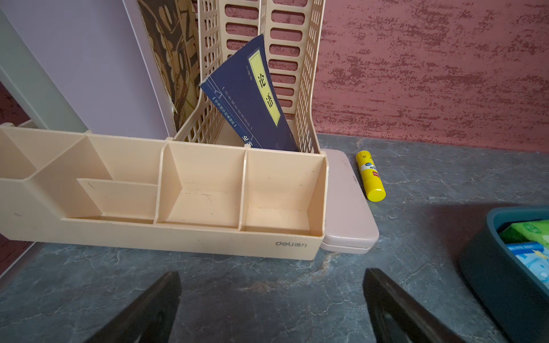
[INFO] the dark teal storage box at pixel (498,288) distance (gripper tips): 232 millimeters
